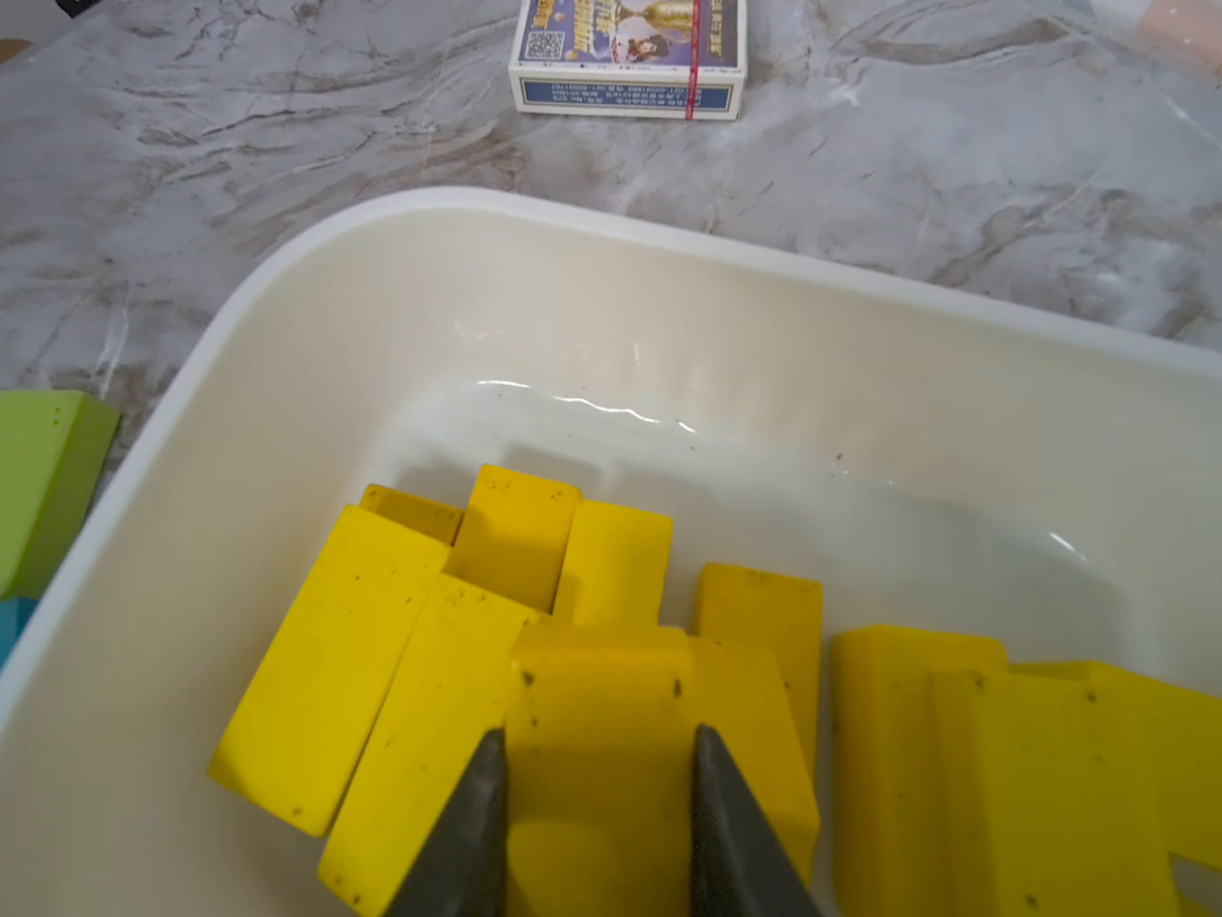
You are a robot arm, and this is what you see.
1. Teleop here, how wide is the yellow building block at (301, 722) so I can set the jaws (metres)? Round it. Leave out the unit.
0.03
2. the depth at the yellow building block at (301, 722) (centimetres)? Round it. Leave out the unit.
12
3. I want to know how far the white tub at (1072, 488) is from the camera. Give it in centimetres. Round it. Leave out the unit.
14
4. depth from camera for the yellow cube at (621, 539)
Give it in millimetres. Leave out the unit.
131
